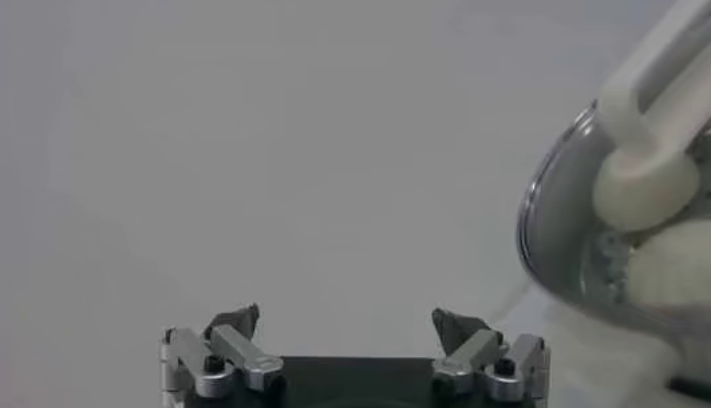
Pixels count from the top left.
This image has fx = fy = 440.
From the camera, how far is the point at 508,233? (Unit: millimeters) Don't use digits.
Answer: Six hundred fifty-eight millimetres
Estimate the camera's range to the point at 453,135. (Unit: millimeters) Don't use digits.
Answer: Six hundred thirty-six millimetres
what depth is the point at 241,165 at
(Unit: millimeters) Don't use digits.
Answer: Six hundred seventeen millimetres
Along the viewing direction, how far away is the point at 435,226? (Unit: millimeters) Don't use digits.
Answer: Six hundred forty-nine millimetres
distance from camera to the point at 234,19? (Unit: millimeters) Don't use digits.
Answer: Five hundred ninety-four millimetres
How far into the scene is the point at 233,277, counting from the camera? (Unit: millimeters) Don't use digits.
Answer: Six hundred thirty-five millimetres
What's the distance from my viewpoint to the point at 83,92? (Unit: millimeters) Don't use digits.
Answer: Five hundred eighty-seven millimetres
